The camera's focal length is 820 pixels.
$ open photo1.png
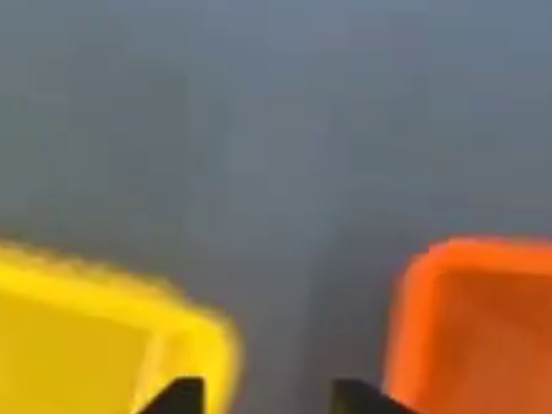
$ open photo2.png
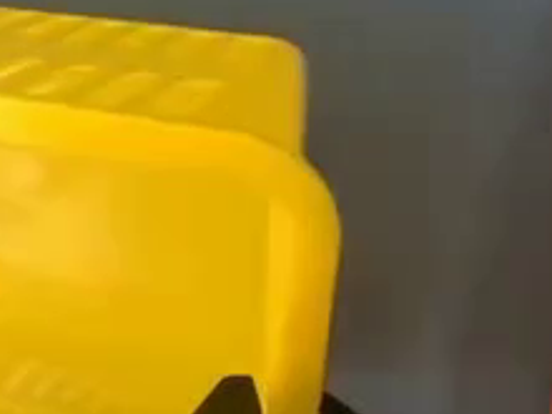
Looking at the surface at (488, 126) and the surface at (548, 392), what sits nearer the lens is the surface at (488, 126).
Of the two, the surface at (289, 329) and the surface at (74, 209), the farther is the surface at (74, 209).
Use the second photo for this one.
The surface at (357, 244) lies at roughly 176 mm from the camera.
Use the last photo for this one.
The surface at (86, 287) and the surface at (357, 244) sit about 58 mm from each other.
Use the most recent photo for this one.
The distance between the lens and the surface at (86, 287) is 168 mm.
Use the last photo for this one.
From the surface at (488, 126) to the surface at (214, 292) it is 61 mm.
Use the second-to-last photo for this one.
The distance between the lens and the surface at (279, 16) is 206 mm.
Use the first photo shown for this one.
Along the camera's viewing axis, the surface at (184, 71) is 208 mm out.
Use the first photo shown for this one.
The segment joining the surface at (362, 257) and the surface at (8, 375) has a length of 102 mm.
